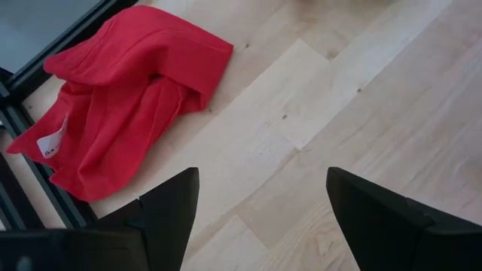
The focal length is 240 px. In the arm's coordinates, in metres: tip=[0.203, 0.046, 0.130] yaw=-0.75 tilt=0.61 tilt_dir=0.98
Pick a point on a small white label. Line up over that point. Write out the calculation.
Small white label: at (49, 142)
Going straight down, the gripper lands at: (268, 191)
Offset right in the image ≈ -0.232 m
Offset up in the image ≈ 0.051 m
Image right, in the arm's axes = (cos(yaw), sin(yaw)) = (cos(-0.75), sin(-0.75)) = (0.732, -0.682)
Image up, in the arm's axes = (-sin(yaw), cos(yaw)) = (0.682, 0.732)
Move = offset right × image right + offset up × image up = -0.232 × (0.732, -0.682) + 0.051 × (0.682, 0.732) = (-0.135, 0.196) m
Target = tip + move = (0.203, 0.046) + (-0.135, 0.196) = (0.068, 0.242) m
Length of the move = √((-0.135)² + 0.196²) = 0.238 m
Lined up before moving (within 0.02 m)? 0.238 ≥ 0.02, so no
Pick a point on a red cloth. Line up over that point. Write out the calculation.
Red cloth: at (141, 72)
Going straight down, the gripper lands at: (268, 191)
Offset right in the image ≈ -0.131 m
Offset up in the image ≈ 0.123 m
Image right, in the arm's axes = (cos(yaw), sin(yaw)) = (cos(-0.75), sin(-0.75)) = (0.732, -0.682)
Image up, in the arm's axes = (-sin(yaw), cos(yaw)) = (0.682, 0.732)
Move = offset right × image right + offset up × image up = -0.131 × (0.732, -0.682) + 0.123 × (0.682, 0.732) = (-0.012, 0.179) m
Target = tip + move = (0.203, 0.046) + (-0.012, 0.179) = (0.191, 0.225) m
Length of the move = √((-0.012)² + 0.179²) = 0.179 m
Lined up before moving (within 0.02 m)? 0.179 ≥ 0.02, so no
